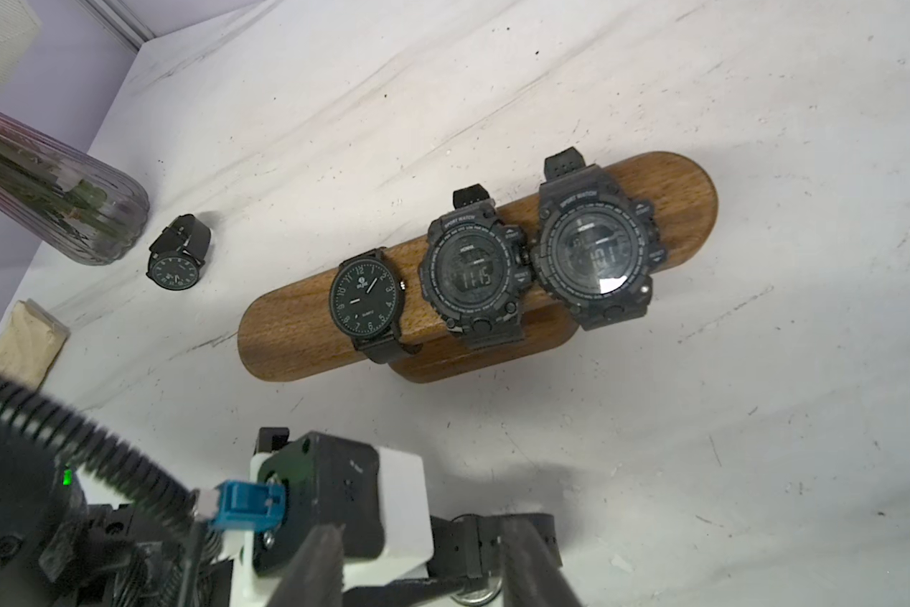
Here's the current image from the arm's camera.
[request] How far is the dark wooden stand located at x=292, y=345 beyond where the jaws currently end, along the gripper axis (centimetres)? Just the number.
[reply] 16.1
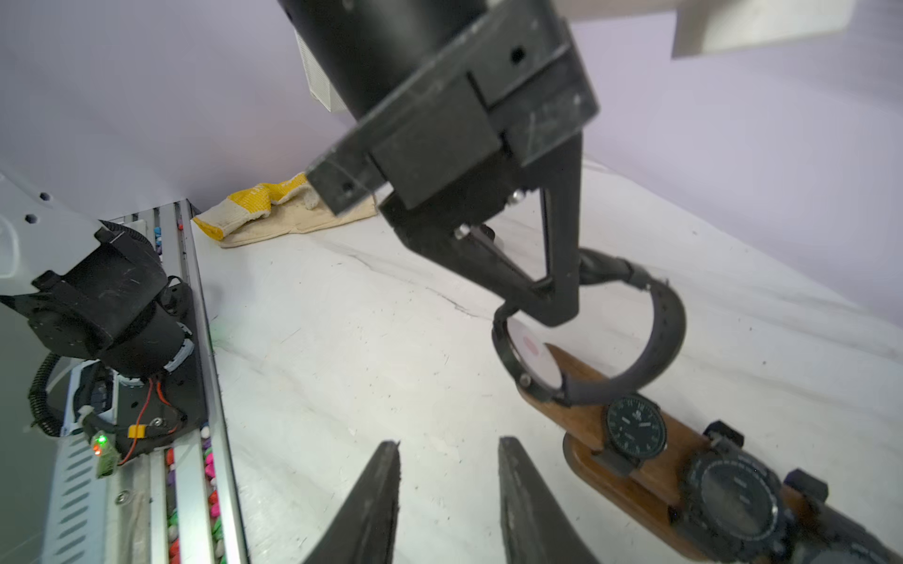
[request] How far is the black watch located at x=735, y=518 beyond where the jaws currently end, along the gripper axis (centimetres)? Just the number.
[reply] 4.6
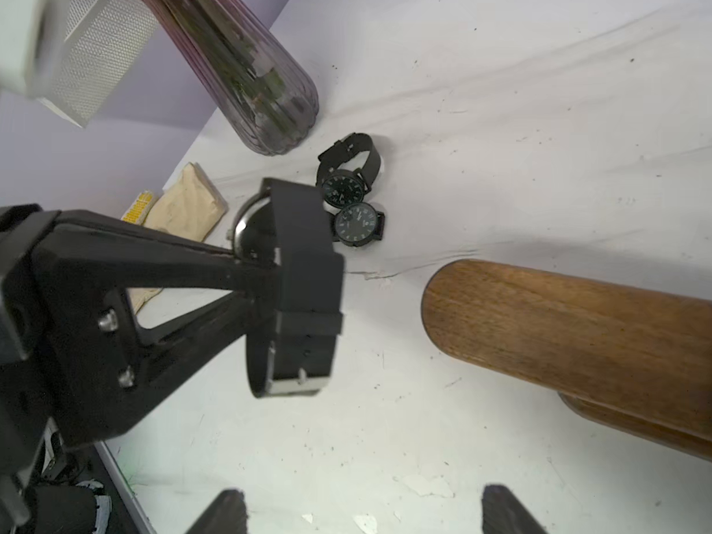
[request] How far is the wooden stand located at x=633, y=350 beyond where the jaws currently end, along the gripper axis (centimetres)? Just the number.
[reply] 6.9
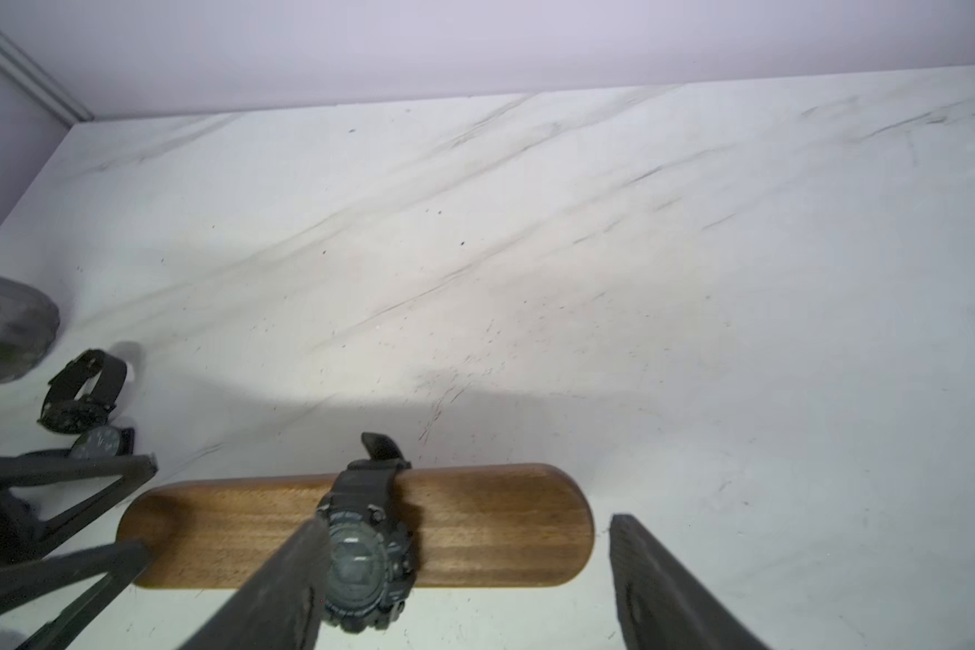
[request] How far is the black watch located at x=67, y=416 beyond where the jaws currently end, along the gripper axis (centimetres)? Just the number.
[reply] 18.7
